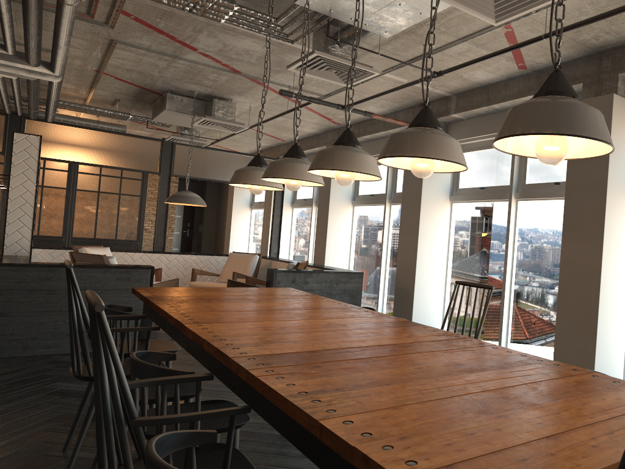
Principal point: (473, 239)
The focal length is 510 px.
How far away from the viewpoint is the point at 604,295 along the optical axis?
4.43 metres

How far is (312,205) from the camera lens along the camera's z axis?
10.1 metres

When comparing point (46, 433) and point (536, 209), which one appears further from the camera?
point (536, 209)

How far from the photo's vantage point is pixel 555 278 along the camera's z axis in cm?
545

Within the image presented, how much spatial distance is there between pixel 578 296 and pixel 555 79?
10.8 feet

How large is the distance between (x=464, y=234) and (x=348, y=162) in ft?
14.2

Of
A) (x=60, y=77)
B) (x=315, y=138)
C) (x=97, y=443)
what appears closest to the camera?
(x=97, y=443)

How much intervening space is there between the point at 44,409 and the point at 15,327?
1.73 m

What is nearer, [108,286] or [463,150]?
[108,286]

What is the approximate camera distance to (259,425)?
129 inches

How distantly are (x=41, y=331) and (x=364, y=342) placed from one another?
13.6 feet

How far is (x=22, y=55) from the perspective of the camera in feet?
15.9

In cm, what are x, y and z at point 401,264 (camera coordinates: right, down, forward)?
(-96, 33, 675)

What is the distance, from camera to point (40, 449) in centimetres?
272

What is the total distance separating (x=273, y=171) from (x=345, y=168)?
75 centimetres

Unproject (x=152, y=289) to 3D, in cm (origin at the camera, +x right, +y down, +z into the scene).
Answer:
(-229, 35, 362)

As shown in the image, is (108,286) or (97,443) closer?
(97,443)

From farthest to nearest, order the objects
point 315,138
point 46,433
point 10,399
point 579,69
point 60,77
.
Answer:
1. point 315,138
2. point 60,77
3. point 579,69
4. point 10,399
5. point 46,433

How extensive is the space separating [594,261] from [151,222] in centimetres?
1238

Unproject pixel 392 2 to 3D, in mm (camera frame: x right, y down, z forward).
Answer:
(-552, -1604, 3440)

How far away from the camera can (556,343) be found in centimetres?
470

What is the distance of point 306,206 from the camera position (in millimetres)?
10488

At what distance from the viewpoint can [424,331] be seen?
8.76 ft
